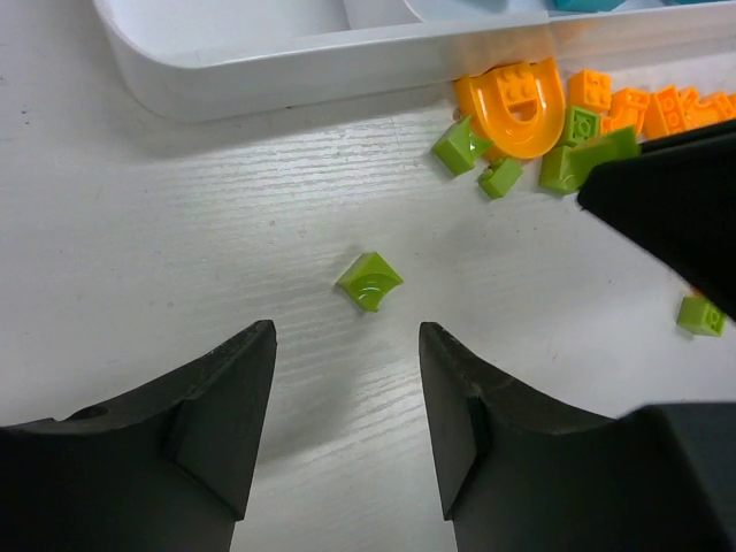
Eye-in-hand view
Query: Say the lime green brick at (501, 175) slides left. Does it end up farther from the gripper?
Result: No
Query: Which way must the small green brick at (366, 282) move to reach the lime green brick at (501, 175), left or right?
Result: Right
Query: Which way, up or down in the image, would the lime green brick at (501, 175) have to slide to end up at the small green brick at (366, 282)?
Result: Down
